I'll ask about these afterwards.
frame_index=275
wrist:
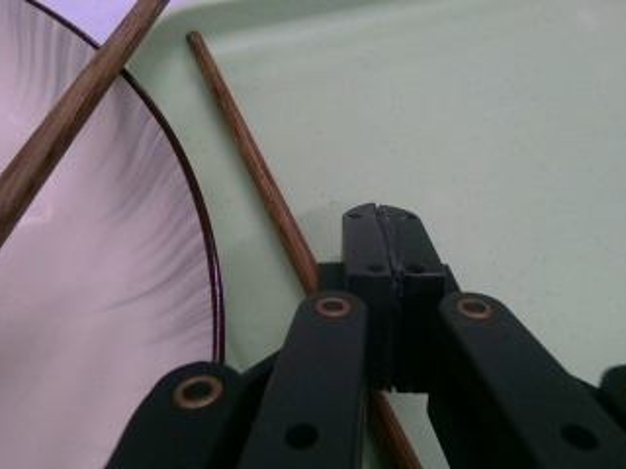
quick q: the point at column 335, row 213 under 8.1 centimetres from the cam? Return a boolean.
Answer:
False
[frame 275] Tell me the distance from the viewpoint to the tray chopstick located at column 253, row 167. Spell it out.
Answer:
Twelve centimetres.
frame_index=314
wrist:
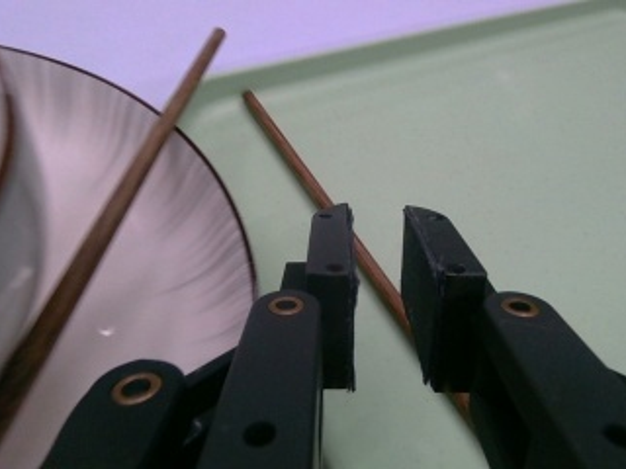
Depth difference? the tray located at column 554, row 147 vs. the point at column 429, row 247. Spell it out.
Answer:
Thirteen centimetres.
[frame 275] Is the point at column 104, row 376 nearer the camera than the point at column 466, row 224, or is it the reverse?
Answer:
The point at column 104, row 376.
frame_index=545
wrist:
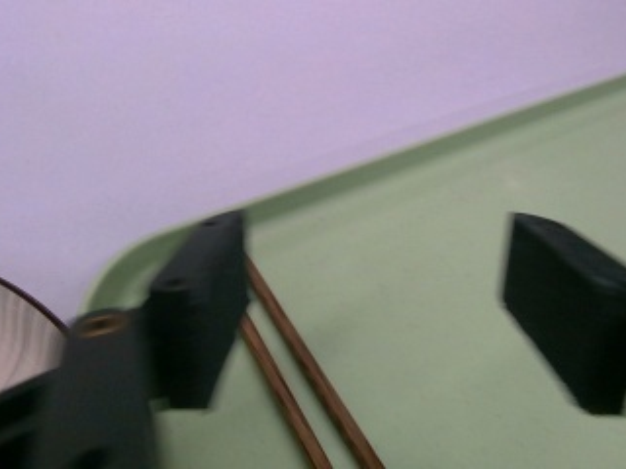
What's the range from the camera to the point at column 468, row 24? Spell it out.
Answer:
Thirty centimetres.
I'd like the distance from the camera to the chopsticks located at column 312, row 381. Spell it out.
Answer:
Thirteen centimetres.
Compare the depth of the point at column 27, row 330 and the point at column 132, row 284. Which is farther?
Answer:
The point at column 132, row 284.
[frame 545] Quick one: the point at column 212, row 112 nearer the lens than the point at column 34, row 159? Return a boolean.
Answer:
False
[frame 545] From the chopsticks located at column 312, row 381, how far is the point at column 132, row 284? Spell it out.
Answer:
Seven centimetres.
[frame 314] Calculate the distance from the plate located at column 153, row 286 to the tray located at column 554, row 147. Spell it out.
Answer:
Twenty centimetres.
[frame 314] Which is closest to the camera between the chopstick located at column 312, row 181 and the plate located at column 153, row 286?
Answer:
The plate.
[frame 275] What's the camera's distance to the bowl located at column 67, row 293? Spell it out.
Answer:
Nine centimetres.
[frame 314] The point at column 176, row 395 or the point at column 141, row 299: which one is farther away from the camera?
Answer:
The point at column 141, row 299.
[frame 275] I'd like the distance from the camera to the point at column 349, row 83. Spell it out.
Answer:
Fourteen centimetres.
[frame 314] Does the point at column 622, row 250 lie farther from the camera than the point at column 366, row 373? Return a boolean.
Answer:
True
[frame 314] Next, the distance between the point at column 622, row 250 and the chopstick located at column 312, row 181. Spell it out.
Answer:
Fourteen centimetres.
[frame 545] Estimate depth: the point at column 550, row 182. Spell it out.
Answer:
Twenty centimetres.
